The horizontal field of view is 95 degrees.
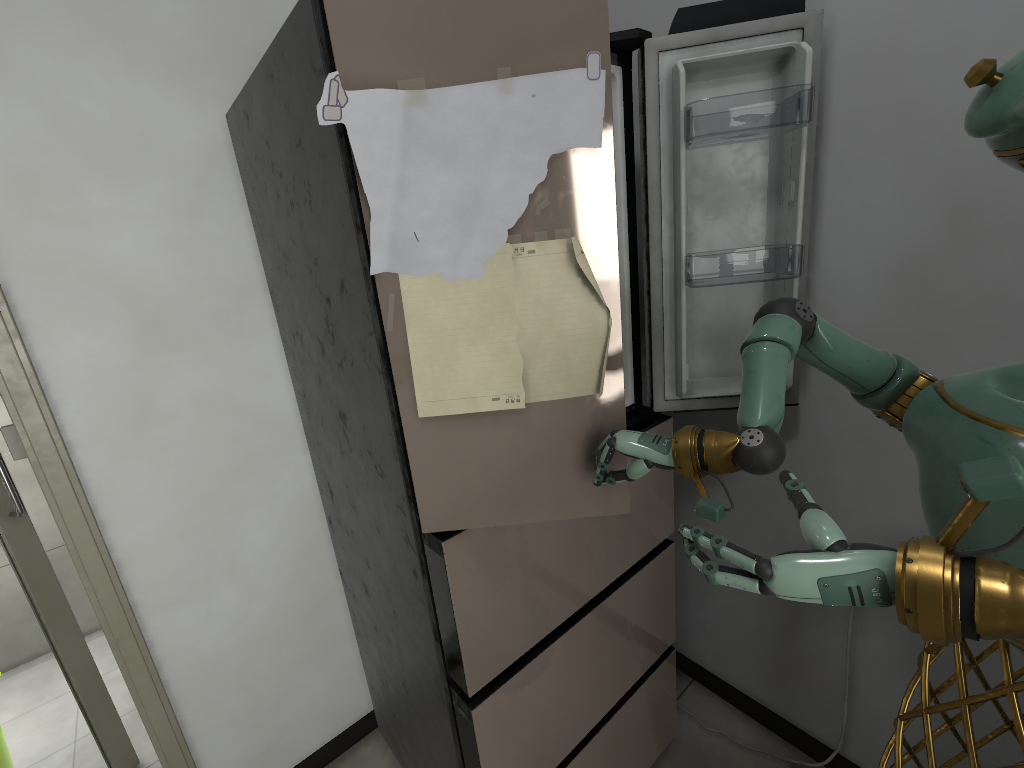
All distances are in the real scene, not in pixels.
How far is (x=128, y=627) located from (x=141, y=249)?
2.763ft

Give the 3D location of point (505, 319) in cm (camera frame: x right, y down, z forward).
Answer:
(-0.8, -8.4, 61.1)

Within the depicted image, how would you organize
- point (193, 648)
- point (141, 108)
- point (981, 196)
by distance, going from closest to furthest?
point (981, 196)
point (141, 108)
point (193, 648)

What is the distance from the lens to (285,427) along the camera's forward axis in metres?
1.228

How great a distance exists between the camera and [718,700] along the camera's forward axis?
1508mm

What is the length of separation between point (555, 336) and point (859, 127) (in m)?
0.793

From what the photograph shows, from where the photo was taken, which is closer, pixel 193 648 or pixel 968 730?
pixel 968 730

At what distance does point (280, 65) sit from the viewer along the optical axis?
71.1 cm

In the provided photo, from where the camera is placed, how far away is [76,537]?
97.8 centimetres

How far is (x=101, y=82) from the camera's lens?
914mm

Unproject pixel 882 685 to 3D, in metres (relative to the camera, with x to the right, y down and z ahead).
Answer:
(0.893, 0.726, 1.128)

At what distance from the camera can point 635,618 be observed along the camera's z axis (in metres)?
1.121

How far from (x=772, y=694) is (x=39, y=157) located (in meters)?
2.177

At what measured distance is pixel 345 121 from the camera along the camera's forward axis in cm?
52.6

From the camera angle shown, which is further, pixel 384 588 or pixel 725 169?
pixel 384 588

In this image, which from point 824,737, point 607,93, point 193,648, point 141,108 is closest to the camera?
point 607,93

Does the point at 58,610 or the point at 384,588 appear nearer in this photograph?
the point at 384,588

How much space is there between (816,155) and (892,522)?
2.622 feet

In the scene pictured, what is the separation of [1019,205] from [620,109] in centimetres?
68.8

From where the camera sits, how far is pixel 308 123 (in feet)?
2.259

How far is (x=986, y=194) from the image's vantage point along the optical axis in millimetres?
789

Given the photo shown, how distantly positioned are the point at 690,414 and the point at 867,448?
16.36 inches

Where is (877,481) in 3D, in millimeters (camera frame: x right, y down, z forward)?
(799, 213, 1023)
